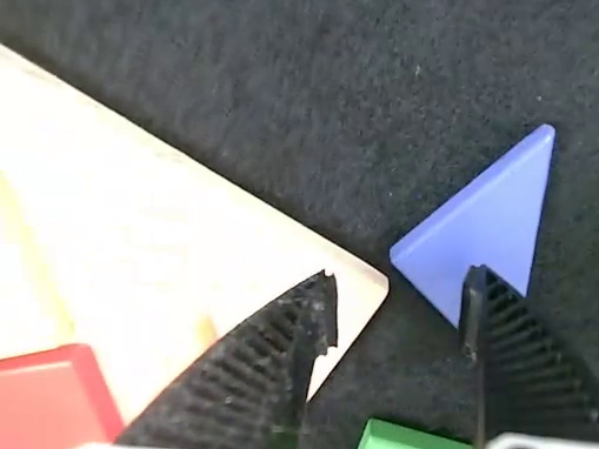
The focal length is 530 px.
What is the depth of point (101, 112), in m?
0.120
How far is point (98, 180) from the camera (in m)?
0.127
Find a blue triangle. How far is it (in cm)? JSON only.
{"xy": [487, 225], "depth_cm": 13.0}
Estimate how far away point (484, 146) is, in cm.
12.8
